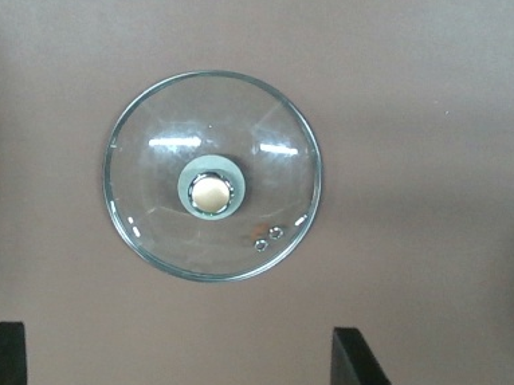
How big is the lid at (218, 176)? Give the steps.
Real size ≈ 24.0 cm
Opposite edges: (105, 176), (321, 176)
Size in pixels = 321 - 105 = 216 px
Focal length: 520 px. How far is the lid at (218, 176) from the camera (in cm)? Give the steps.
Depth = focal length * real size / size in pixels = 520 * 24.0 / 216 = 57.8 cm
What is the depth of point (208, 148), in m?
0.574
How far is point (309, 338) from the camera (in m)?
0.615
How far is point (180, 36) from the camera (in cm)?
55.2
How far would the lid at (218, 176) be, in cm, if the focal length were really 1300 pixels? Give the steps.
Depth = focal length * real size / size in pixels = 1300 * 24.0 / 216 = 144.4 cm
